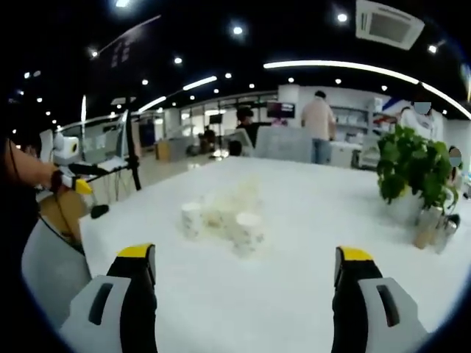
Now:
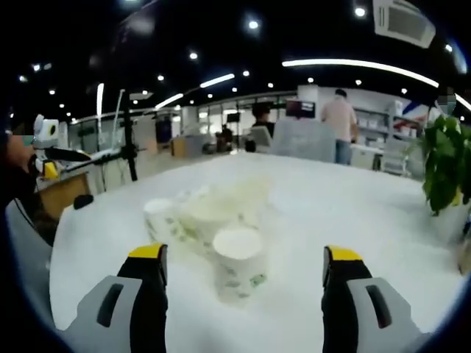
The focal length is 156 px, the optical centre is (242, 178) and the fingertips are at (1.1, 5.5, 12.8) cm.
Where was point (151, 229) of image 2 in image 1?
[189, 223]
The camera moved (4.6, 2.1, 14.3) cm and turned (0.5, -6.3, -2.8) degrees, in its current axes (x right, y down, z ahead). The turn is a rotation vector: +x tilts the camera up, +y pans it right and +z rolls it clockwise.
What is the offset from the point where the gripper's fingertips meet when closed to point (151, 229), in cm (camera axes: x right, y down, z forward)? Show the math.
Same point in image 1: (189, 223)
Lens distortion: too large to triangulate
Depth ≈ 18.7 cm
Right of the camera ≈ -13.1 cm
Down from the camera ≈ 7.2 cm
Offset = (right, down, depth) − fingertips = (-13.1, 7.2, 18.7) − (1.1, 5.5, 12.8) = (-14.2, 1.7, 5.9) cm
Would the fingertips close on that exact spot? no
